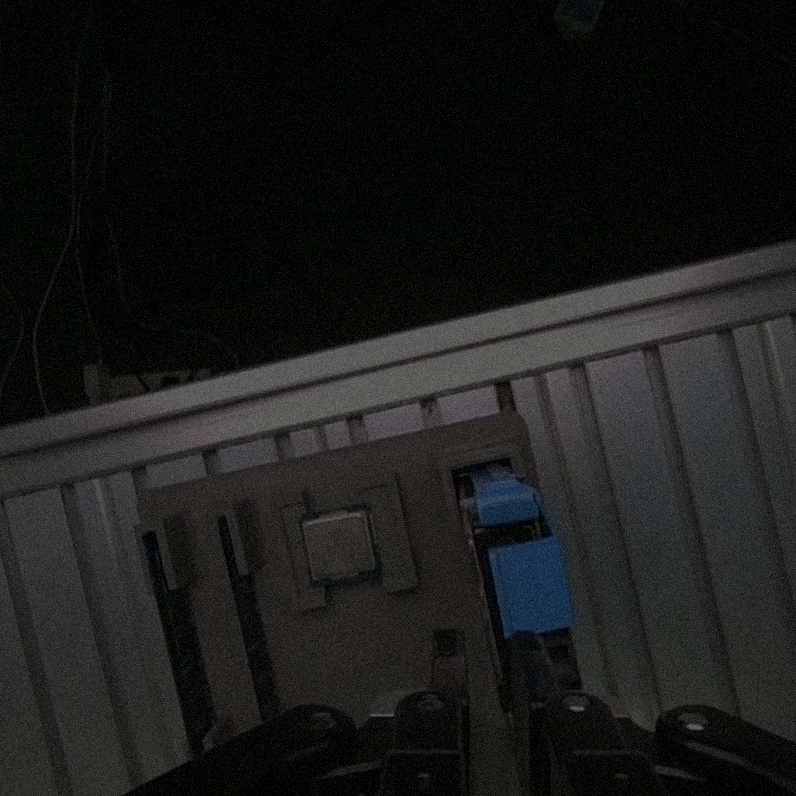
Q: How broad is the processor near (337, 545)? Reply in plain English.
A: Maybe 3.4 cm.
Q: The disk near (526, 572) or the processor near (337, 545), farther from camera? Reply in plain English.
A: I'd go with the processor.
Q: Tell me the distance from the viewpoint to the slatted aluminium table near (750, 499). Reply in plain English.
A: 34.4 cm or so.
